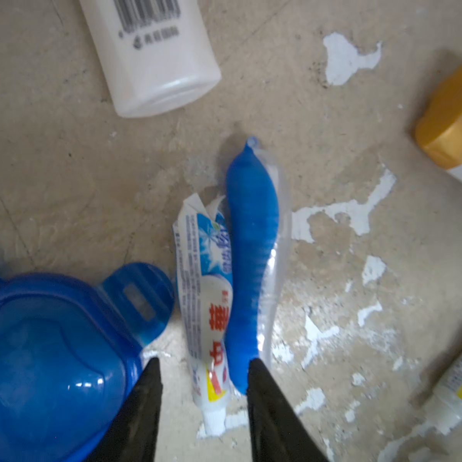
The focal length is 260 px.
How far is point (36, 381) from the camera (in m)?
0.110
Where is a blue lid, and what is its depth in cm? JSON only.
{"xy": [28, 364], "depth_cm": 10.9}
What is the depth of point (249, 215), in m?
0.107
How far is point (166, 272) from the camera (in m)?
0.119
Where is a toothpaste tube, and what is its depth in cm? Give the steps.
Position in the image: (200, 230)
Opposite edges: (199, 197), (215, 434)
Size in the image = √((215 − 199)² + (434 − 197)²) = 238 px
True size ≈ 10.1 cm
Distance = focal length × true size ÷ size in the image = 260 × 10.1 ÷ 238 = 11.0 cm
